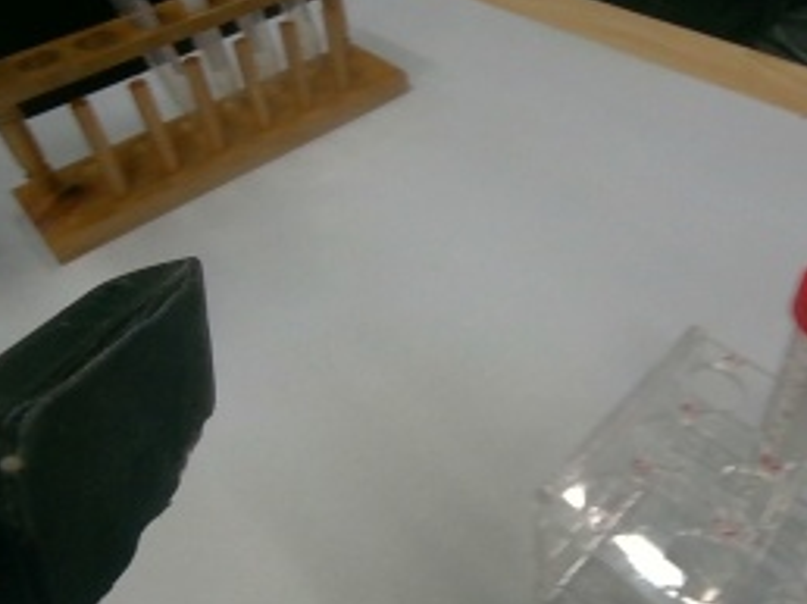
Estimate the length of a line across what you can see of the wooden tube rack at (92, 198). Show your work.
Physical size ≈ 20.8 cm
Edges: (21, 163), (343, 2)
Size in pixels = sqrt((343 - 21)^2 + (163 - 2)^2) = 360 px
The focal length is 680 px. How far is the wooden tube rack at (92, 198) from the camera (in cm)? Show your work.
Distance from the camera = focal length * physical size / size in pixels = 680 * 20.8 / 360 = 39.3 cm
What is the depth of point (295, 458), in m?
0.27
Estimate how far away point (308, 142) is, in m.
0.43
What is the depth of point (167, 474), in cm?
7.4
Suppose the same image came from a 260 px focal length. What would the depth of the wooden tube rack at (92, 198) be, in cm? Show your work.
Distance from the camera = focal length * physical size / size in pixels = 260 * 20.8 / 360 = 15.0 cm
